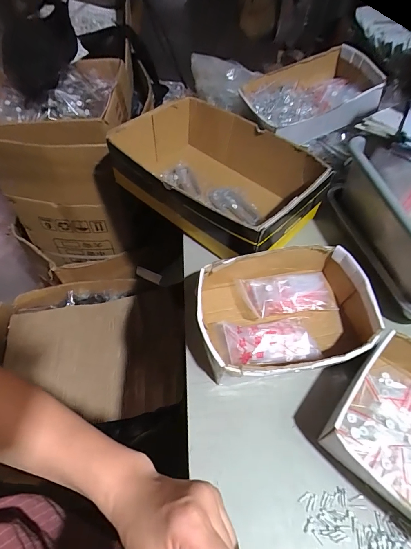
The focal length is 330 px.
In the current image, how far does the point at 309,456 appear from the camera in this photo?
38.3 cm

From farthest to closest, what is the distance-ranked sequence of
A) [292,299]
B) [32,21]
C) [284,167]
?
[32,21] → [284,167] → [292,299]

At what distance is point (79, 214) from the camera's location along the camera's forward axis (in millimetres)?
824

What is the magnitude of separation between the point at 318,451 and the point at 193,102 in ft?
2.096

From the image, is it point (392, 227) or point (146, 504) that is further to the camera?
point (392, 227)

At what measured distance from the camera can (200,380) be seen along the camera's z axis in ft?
1.429

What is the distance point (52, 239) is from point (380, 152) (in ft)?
2.682

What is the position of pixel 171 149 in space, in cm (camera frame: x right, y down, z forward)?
(-7.7, -28.5, 74.5)

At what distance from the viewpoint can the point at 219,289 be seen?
1.663 ft

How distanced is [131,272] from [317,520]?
80.6 centimetres

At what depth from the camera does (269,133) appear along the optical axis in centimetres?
60.6

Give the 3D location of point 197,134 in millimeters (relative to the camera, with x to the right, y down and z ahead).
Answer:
(-16, -302, 704)

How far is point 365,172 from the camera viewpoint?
492mm

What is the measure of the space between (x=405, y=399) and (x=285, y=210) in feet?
0.969

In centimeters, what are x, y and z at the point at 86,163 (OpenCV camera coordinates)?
(-26.0, -24.2, 71.4)

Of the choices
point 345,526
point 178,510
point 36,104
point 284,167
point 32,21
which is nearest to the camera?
point 178,510

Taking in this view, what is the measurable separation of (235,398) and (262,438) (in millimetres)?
56

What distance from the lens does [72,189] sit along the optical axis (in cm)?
76.8

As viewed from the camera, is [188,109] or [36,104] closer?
[188,109]

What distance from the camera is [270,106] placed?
654 millimetres

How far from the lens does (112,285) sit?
3.382 ft

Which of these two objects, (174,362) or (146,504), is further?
(174,362)

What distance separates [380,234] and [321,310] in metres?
0.156
